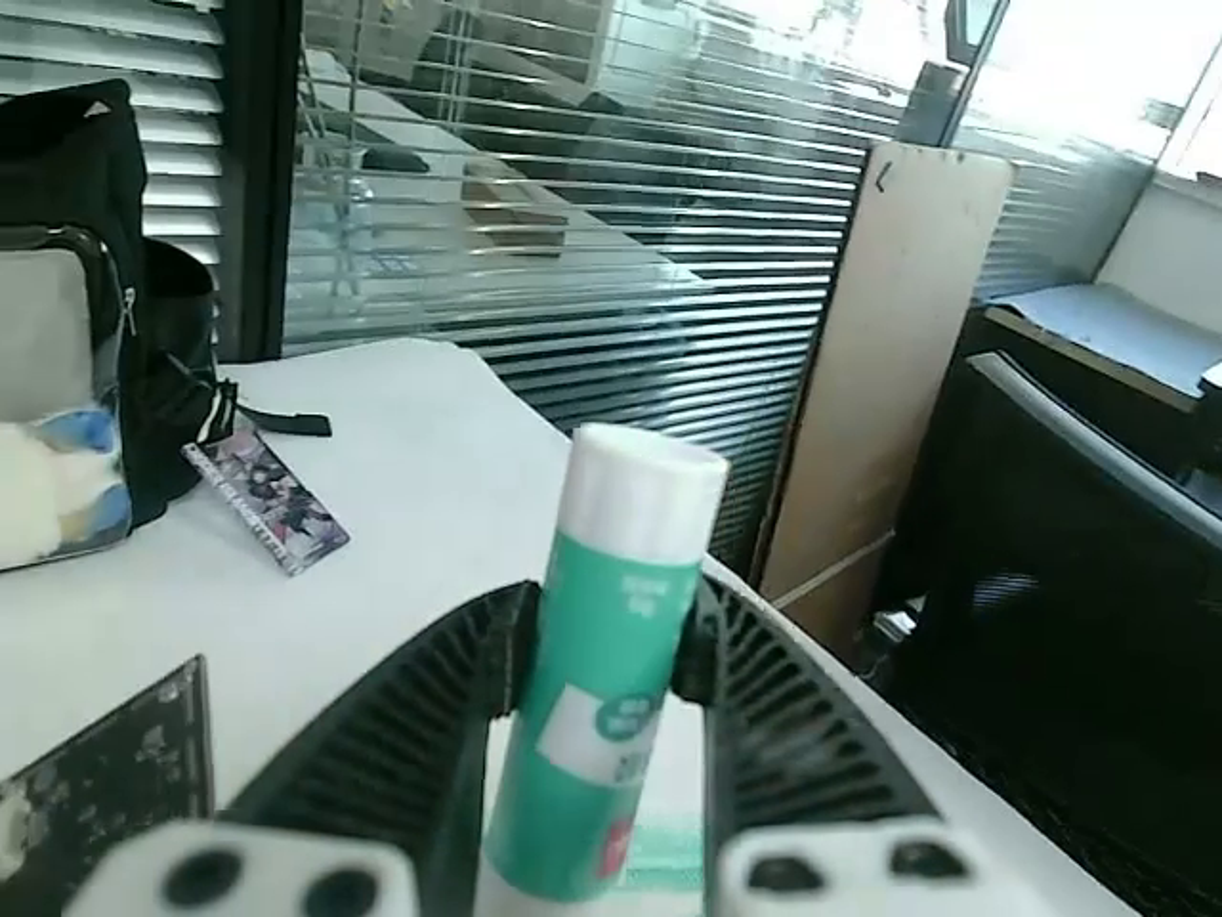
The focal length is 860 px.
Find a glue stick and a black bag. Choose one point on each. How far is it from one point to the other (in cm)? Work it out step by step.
Glue stick: pixel (617, 648), depth ≈ 12.1 cm
Black bag: pixel (96, 287), depth ≈ 41.6 cm
Gap across the image ≈ 27.8 cm
Depth gap = 41.6 − 12.1 = 29.5 cm
Straight-line distance = √(gap across the image² + depth gap²) = √(27.8² + 29.5²) = 40.5 cm
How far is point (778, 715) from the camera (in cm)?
10.2
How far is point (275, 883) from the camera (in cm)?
7.2
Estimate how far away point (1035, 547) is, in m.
0.599
